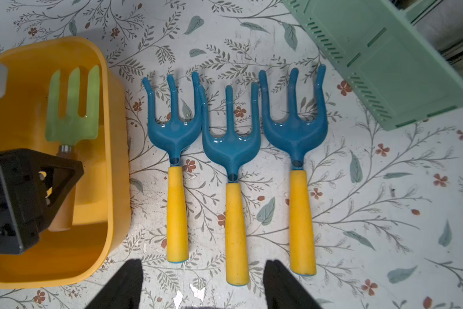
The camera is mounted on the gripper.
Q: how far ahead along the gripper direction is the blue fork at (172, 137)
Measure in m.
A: 0.185 metres
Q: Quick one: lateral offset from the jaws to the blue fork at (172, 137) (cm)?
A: left by 4.6 centimetres
